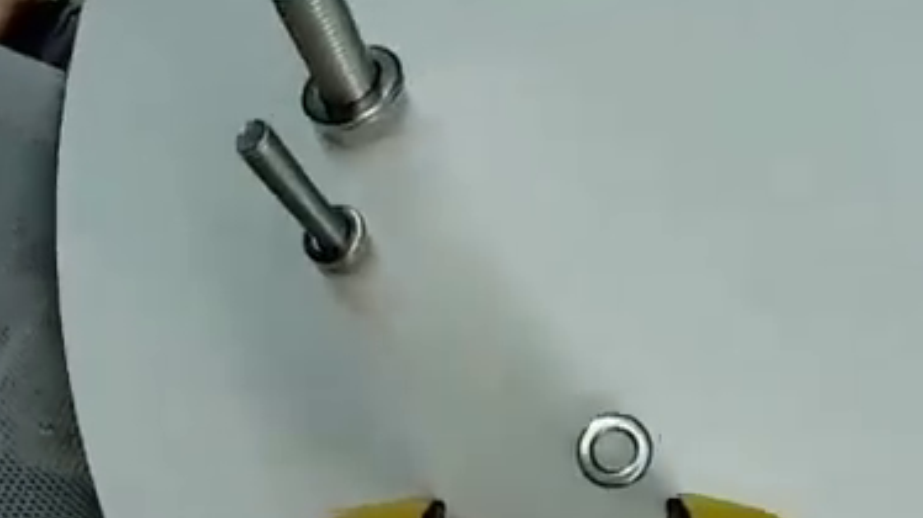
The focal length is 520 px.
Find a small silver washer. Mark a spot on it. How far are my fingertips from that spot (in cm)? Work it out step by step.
Where the fingertips would meet: pixel (575, 486), depth: about 12.8 cm
Small silver washer: pixel (608, 425), depth: about 13.5 cm
Ahead = object depth - fingertip depth = 13.5 - 12.8 = 0.7 cm
Right of the fingertips: about 0.9 cm
Down from the fingertips: about -1.5 cm
Straight-line distance = sqrt(ahead^2 + right^2 + down^2) = sqrt(0.7^2 + 0.9^2 + (-1.5)^2) = 1.9 cm
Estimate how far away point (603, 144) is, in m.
0.169
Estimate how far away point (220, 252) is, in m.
0.164
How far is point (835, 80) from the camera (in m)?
0.176
